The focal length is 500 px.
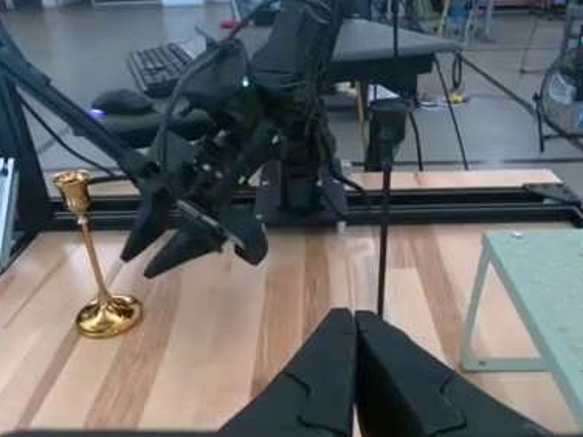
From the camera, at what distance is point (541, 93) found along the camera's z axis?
324.8cm

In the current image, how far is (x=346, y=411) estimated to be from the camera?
63mm

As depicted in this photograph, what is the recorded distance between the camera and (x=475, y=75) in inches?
174.93

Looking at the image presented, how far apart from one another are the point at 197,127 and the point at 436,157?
2668mm

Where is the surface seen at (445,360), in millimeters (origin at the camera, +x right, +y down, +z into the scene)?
(141, 129, 448)

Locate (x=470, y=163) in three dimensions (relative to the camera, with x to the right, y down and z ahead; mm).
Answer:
(1043, -317, 2915)

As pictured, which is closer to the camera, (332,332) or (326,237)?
(332,332)

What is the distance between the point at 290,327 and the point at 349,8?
1.295 ft

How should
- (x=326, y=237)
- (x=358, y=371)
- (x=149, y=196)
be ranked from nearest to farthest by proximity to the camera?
1. (x=358, y=371)
2. (x=149, y=196)
3. (x=326, y=237)

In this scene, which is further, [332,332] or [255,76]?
[255,76]

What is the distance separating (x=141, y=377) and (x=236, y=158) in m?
0.229

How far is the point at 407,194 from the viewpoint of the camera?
712 mm

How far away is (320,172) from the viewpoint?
0.670m

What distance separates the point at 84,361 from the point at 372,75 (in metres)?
0.796

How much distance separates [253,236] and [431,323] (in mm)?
196

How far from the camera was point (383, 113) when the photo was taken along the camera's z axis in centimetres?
35.0

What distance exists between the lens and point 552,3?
193.16 inches

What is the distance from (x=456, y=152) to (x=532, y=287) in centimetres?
291.3

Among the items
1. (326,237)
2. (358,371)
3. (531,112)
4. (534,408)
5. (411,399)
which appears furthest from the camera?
(531,112)

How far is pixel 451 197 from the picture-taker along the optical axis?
2.307ft

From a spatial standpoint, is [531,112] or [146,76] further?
[531,112]

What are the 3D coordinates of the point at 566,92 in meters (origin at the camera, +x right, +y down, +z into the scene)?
(1.711, -0.783, 3.104)

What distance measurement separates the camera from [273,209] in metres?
0.677
